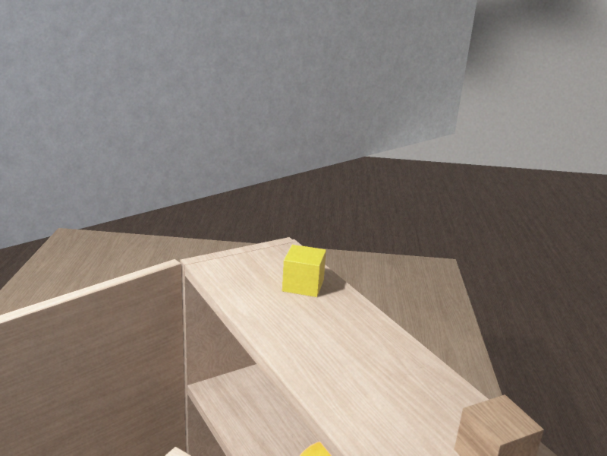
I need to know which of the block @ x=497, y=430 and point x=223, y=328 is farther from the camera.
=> point x=223, y=328
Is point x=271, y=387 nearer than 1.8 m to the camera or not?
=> yep
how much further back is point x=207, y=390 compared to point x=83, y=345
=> 0.122 m
